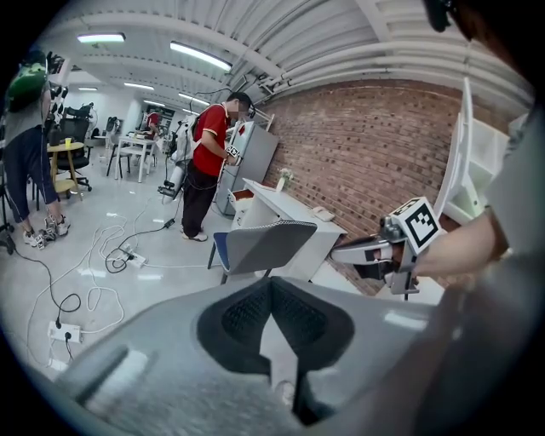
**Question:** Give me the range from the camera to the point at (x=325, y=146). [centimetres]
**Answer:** Roughly 133.0 centimetres.

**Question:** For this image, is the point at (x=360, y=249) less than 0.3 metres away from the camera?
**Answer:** Yes.

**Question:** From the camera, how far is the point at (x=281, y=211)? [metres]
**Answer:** Roughly 0.932 metres.

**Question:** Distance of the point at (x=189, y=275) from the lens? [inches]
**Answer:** Roughly 35.1 inches.

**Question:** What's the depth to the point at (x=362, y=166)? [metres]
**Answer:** Roughly 1.018 metres.

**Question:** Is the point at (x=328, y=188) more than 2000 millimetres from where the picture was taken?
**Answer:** No.

